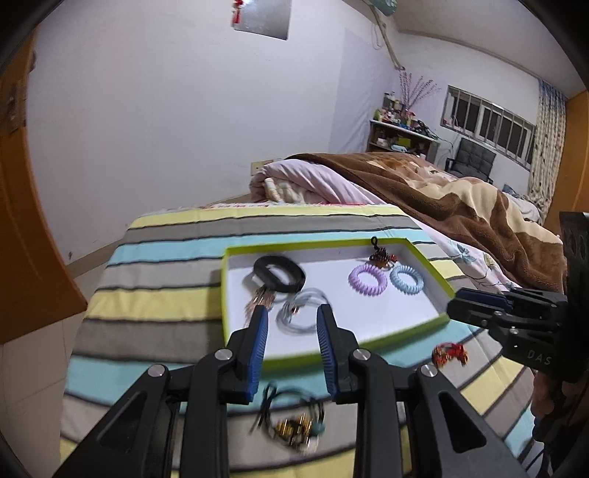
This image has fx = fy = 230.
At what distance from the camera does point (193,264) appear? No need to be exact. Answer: Close to 28cm.
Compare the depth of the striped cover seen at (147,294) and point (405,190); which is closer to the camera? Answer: Pretty sure it's the striped cover seen at (147,294).
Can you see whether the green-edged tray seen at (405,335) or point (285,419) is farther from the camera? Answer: The green-edged tray seen at (405,335) sits farther back.
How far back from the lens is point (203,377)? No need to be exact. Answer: 6cm.
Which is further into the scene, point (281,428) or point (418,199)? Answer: My answer is point (418,199).
